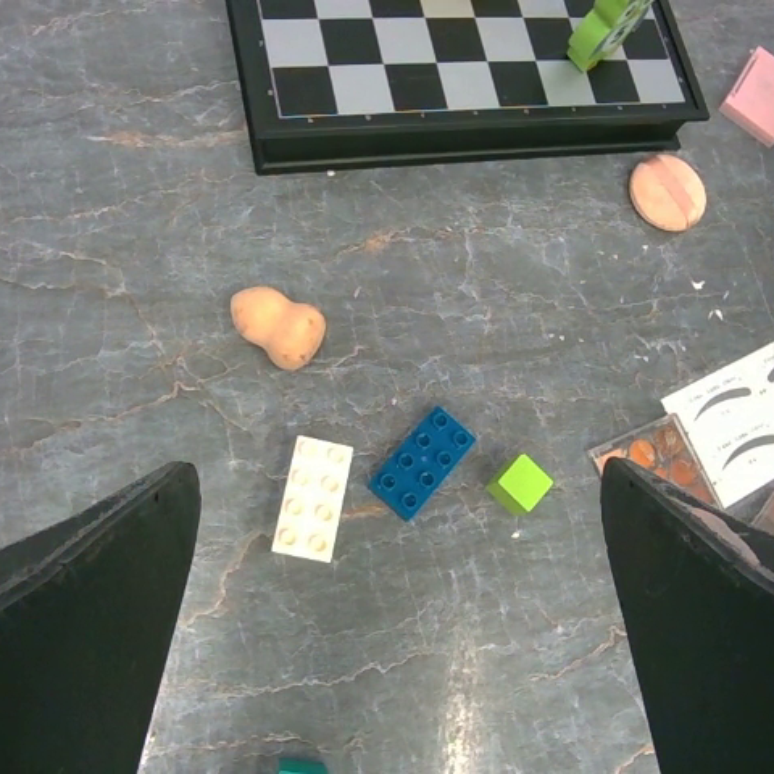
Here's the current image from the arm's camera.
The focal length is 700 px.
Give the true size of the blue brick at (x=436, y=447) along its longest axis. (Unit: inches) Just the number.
2.5
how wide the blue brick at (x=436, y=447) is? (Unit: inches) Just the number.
1.2
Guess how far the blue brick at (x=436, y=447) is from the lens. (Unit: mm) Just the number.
406
